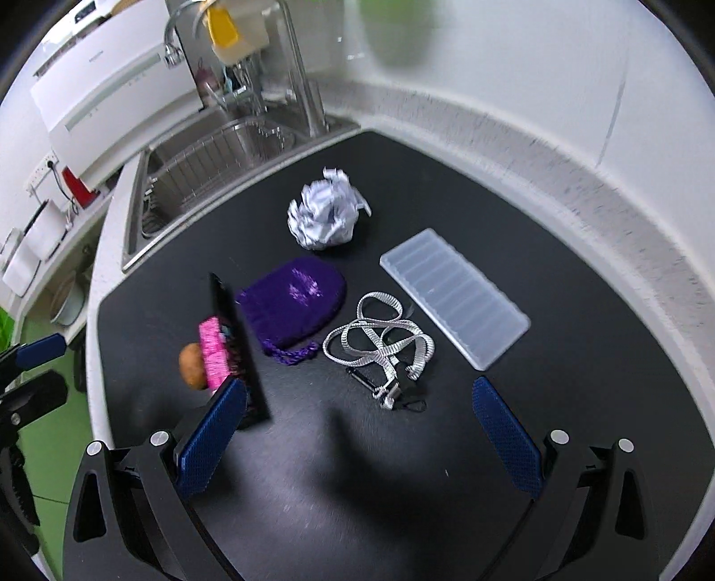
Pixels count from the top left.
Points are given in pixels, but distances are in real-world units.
Any idea how far point column 580, row 422 is from point column 474, row 157? A rough figure will do. Answer in a sentence. Between point column 580, row 422 and point column 474, row 157, the distance is 30 cm.
How far is point column 355, row 182 from where the picture was taken? A rough figure will do. Answer in a sentence. Point column 355, row 182 appears at a camera distance of 27 cm.
In the actual world, point column 355, row 182 is how far from point column 156, row 178? A rough figure will do. Answer in a sentence. The distance separating point column 355, row 182 and point column 156, row 178 is roughly 51 cm.
